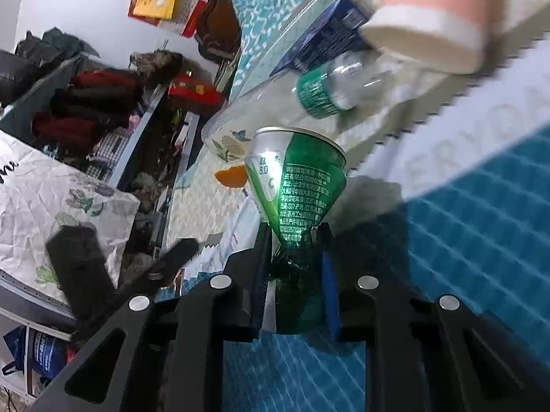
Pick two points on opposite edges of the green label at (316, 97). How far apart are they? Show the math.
Actual size ≈ 3.4 cm
Opposite edges: (307, 72), (323, 117)
Apparent size = √((323 − 307)² + (117 − 72)²) = 48 px
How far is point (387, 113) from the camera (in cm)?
16.4
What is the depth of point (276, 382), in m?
0.148
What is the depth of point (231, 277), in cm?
8.4
